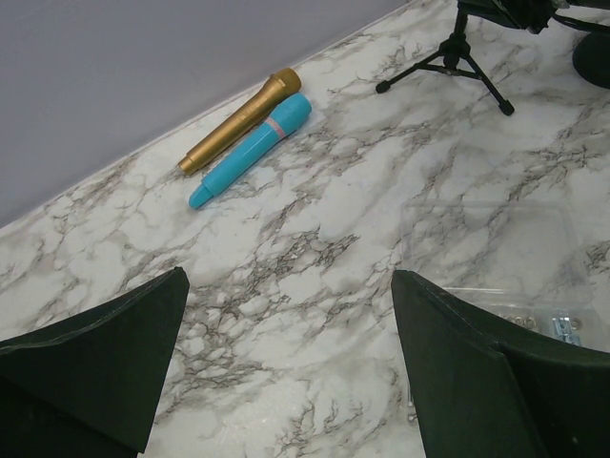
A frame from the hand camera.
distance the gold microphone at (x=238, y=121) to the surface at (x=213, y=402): 397 mm
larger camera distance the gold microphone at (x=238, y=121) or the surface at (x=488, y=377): The gold microphone at (x=238, y=121)
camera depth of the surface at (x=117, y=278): 540 mm
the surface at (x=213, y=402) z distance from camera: 452 mm
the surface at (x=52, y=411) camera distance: 70 mm
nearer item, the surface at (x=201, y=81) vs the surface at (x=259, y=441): The surface at (x=259, y=441)
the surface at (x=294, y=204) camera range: 539 mm
